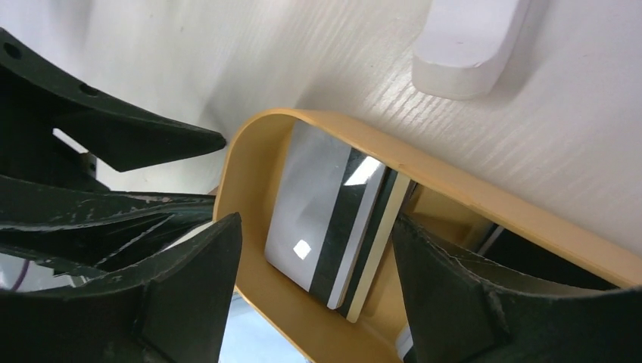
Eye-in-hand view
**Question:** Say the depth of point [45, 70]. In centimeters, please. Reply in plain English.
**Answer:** Depth: 15.7 centimetres.

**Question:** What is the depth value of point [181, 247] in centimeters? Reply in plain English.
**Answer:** Close to 10.1 centimetres.

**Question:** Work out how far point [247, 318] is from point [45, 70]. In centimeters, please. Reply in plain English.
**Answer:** Estimated: 18.5 centimetres.

